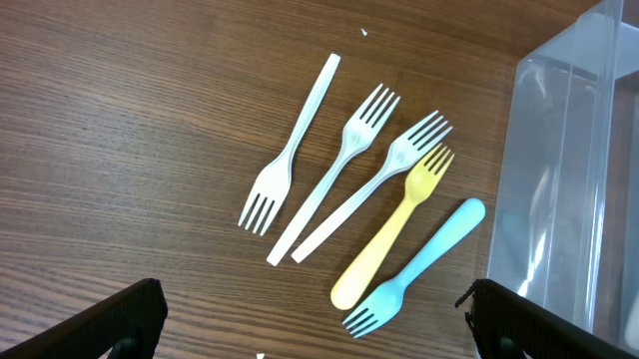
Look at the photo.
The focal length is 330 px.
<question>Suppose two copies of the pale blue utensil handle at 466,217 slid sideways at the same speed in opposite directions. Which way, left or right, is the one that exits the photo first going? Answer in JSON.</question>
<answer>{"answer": "right"}</answer>
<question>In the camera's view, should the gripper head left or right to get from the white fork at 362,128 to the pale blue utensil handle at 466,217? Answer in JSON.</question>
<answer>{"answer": "right"}</answer>
